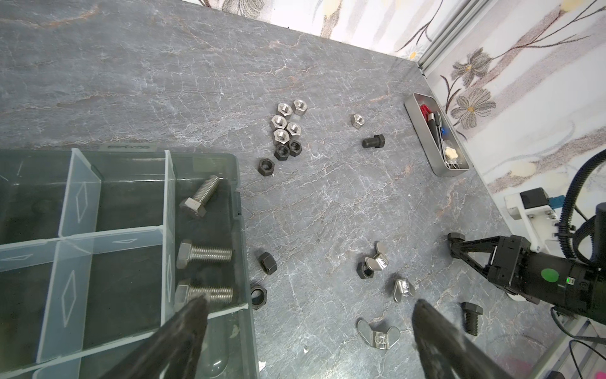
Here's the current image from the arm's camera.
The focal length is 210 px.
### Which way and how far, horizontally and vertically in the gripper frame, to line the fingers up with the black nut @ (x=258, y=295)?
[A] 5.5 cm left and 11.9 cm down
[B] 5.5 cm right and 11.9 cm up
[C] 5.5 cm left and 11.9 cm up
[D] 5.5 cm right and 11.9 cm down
[A]

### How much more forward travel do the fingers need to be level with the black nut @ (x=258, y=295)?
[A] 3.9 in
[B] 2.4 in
[A]

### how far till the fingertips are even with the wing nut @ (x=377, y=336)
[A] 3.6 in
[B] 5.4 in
[A]

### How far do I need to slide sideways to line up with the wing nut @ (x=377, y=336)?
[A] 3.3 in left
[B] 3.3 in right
[B]

